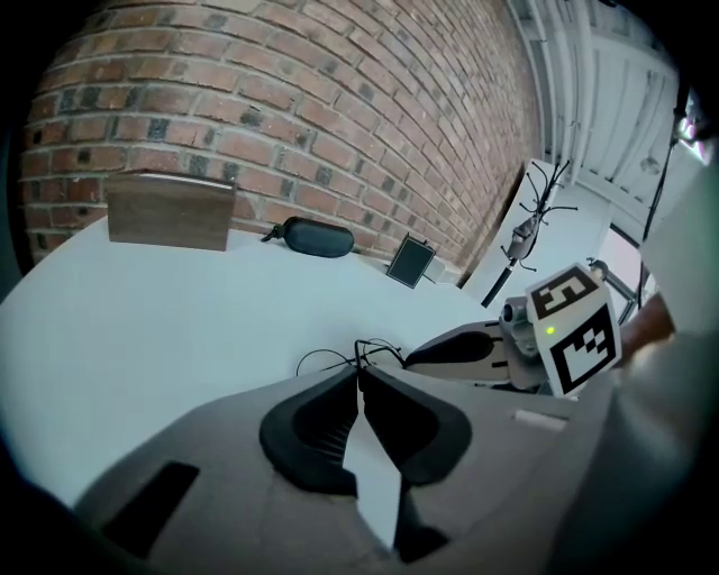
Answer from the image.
Between the surface at column 240, row 357 and the surface at column 413, row 156, the lens is nearest to the surface at column 240, row 357.
Of the two, the surface at column 428, row 283 and the surface at column 330, row 191, the farther is the surface at column 428, row 283.
Relative to the camera, the surface at column 240, row 267 sits at a depth of 21.5 cm.
The distance between the lens and the surface at column 251, row 230 is 33.2 cm.
The depth at the surface at column 352, row 297 is 28.3 cm.
The distance separating the surface at column 413, row 156 and the surface at column 240, row 267 is roughly 54.6 cm.
The actual distance between the surface at column 251, row 230 and the surface at column 352, row 297 is close to 27.3 cm.
